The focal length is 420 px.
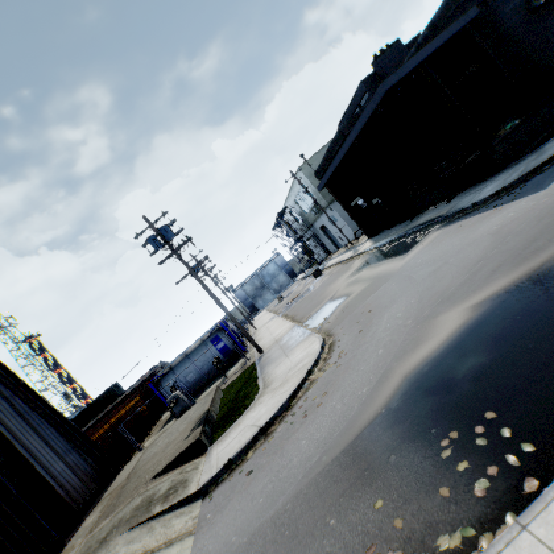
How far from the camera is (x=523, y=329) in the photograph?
6.09 metres

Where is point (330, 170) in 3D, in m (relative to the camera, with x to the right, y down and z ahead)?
(3.61, -6.98, 28.31)

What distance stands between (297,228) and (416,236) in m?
43.2

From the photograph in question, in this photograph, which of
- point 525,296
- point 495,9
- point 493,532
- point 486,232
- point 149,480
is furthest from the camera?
point 495,9

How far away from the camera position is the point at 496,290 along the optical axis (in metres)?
7.96

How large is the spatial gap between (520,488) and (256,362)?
18985mm

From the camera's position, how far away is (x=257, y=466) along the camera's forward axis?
9.32 metres

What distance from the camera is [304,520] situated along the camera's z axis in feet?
19.7

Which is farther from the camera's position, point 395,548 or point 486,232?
point 486,232

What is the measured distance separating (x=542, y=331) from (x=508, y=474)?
2.47 meters

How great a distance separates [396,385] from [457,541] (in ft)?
12.9

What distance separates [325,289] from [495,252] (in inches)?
788

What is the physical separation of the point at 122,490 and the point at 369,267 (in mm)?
15685

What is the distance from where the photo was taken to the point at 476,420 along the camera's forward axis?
16.6ft

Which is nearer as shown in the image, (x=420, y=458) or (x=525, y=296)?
(x=420, y=458)

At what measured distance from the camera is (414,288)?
12480 mm

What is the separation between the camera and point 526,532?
122 inches

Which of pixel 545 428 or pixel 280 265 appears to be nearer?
pixel 545 428

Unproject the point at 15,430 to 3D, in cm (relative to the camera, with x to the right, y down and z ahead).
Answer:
(-1036, 615, 1687)

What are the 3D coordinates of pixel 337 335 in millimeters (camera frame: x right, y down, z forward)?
(2134, 2094, 14667)

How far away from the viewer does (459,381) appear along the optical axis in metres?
6.12

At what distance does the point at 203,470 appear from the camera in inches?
455

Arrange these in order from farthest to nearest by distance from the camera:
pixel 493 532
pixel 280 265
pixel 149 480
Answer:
pixel 280 265 → pixel 149 480 → pixel 493 532
